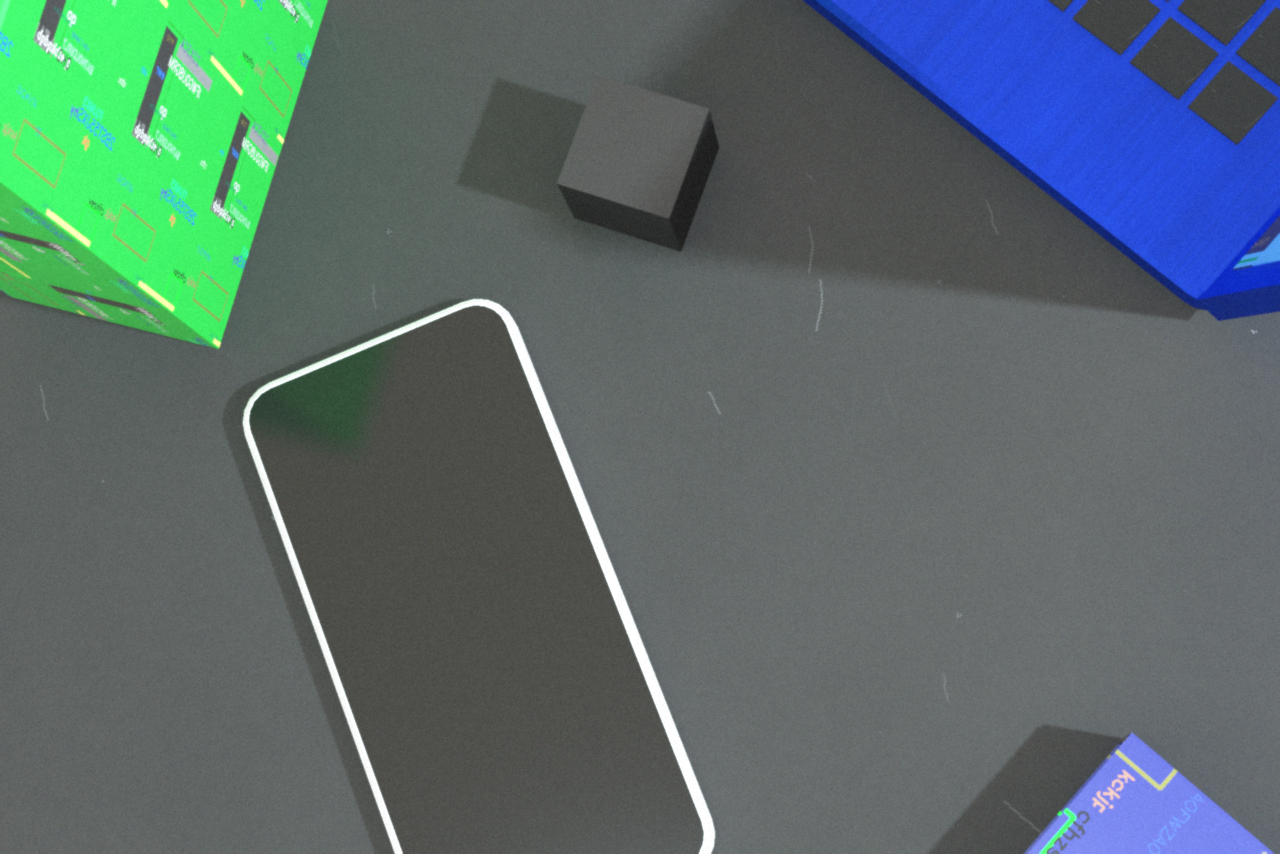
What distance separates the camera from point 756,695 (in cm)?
56.5

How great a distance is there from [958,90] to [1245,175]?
0.250 feet

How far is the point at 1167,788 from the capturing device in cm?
52.6

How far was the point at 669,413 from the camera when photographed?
22.92 inches

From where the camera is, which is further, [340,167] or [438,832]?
[340,167]

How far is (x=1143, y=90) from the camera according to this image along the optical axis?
0.572 m

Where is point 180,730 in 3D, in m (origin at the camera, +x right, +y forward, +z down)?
(-0.120, 0.581, 0.080)

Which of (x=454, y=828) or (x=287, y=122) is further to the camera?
(x=287, y=122)

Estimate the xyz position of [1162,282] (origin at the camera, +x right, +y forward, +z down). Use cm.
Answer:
(13.4, 57.0, -3.7)

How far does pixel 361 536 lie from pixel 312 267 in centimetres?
7.8

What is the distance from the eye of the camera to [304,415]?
0.585 meters

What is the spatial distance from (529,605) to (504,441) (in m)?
0.044

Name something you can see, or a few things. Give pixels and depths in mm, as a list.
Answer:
- cube (639, 163): 565 mm

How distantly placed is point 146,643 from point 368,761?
0.071m

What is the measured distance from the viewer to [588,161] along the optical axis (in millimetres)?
566

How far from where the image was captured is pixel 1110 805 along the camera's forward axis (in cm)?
52.7

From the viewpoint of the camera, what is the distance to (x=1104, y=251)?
57.7cm
